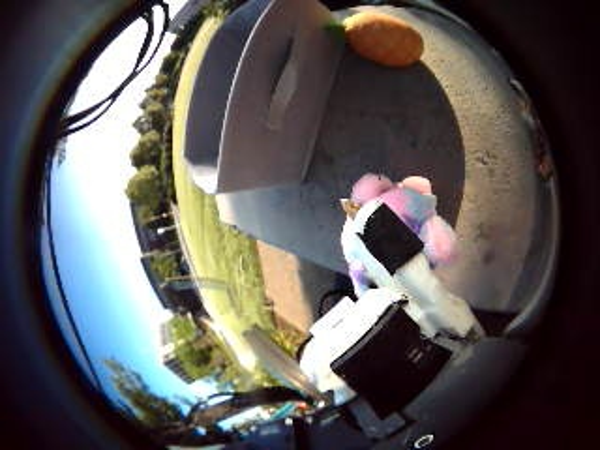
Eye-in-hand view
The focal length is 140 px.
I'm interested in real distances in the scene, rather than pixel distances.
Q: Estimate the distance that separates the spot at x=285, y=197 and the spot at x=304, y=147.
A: I get 12.4 cm.
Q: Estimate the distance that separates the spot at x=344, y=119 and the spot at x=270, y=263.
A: I get 146.3 cm.
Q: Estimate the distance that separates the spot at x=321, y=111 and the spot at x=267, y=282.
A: I get 178.4 cm.
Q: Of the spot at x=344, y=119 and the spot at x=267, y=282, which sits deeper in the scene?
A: That's the spot at x=267, y=282.
